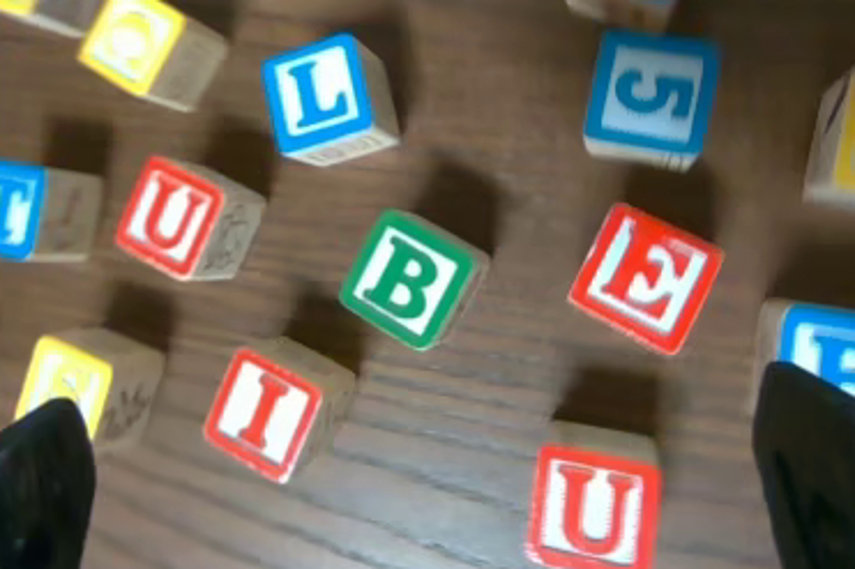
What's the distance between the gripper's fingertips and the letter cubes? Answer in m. 0.114
